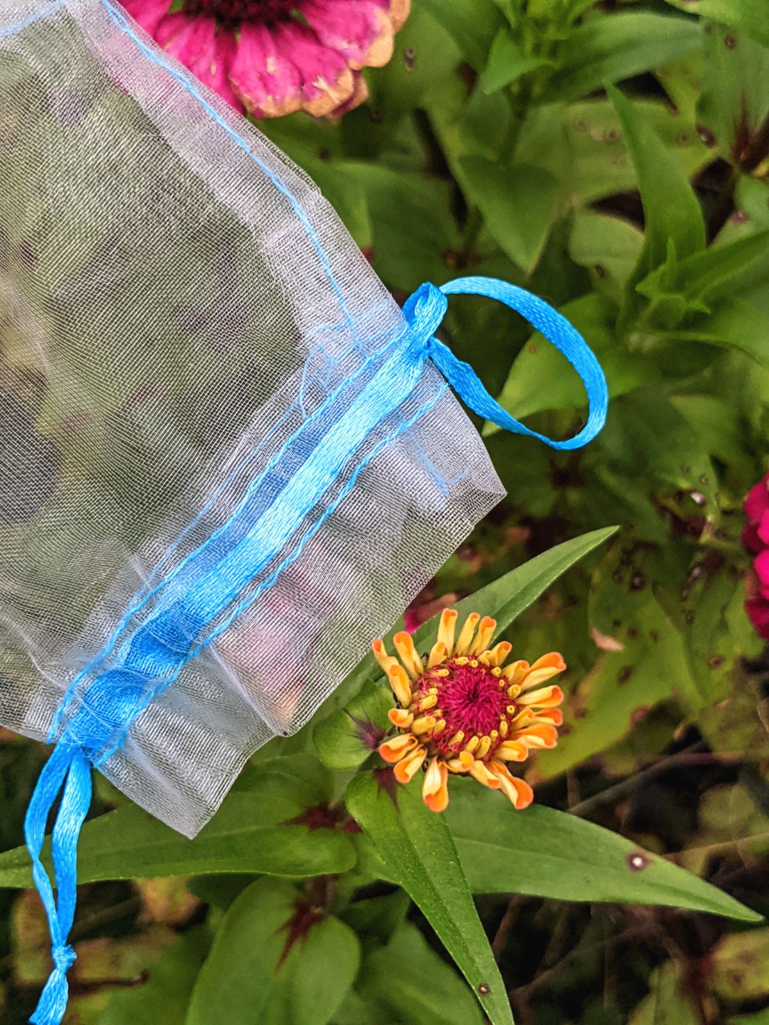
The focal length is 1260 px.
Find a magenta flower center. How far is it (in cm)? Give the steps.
Pixel: (469, 702)
Edges: (449, 659), (492, 748)
Span in the image = √((492 − 449)² + (748 − 659)²) = 99 px
Real span ≈ 1.7 cm
Depth = focal length × real span ÷ span in the image = 1260 × 1.7 ÷ 99 = 21.6 cm
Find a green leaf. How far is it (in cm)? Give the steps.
Pixel: (566, 858)
Edges: (449, 824), (760, 917)
Span in the image = √((760 − 449)² + (917 − 824)²) = 325 px
Real span ≈ 6.6 cm
Depth = focal length × real span ÷ span in the image = 1260 × 6.6 ÷ 325 = 25.6 cm
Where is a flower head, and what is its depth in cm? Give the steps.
Pixel: (469, 710)
Edges: (374, 654), (553, 746)
Span in the image = √((553 − 374)² + (746 − 654)²) = 201 px
Real span ≈ 3.5 cm
Depth = focal length × real span ÷ span in the image = 1260 × 3.5 ÷ 201 = 21.9 cm
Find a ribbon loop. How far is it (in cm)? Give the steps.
Pixel: (541, 320)
Edges: (413, 295), (606, 410)
Span in the image = √((606 − 413)² + (410 − 295)²) = 225 px
Real span ≈ 3.8 cm
Depth = focal length × real span ÷ span in the image = 1260 × 3.8 ÷ 225 = 21.3 cm
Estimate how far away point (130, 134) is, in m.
0.208
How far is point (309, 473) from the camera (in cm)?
20.5
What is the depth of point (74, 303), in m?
0.205
